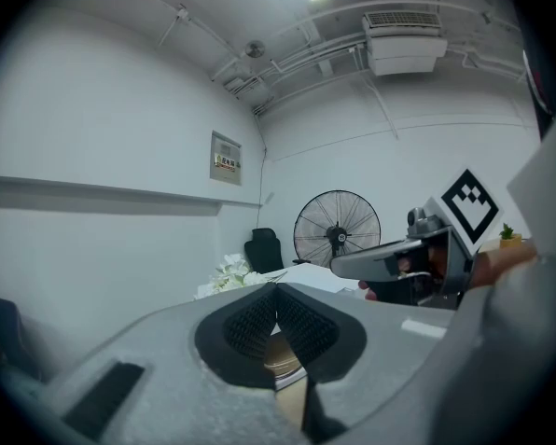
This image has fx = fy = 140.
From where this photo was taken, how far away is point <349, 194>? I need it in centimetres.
109.5cm from the camera.
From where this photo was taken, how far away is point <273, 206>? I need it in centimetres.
Its depth is about 197.7cm.
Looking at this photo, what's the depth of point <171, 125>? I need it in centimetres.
That's 84.8cm.
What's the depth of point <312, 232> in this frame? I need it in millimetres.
I'd say 1183mm.
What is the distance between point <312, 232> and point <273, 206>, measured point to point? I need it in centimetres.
About 92.2cm.
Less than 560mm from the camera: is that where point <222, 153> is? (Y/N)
N
